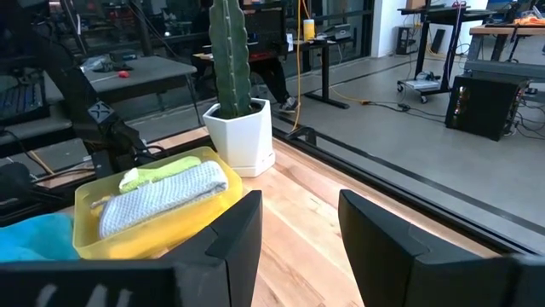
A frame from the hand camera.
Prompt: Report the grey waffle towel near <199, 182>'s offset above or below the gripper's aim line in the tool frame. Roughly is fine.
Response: 15 cm down

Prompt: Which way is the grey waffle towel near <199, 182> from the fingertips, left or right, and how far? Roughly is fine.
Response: 14 cm left

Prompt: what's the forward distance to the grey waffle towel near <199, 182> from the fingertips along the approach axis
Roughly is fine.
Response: 32 cm

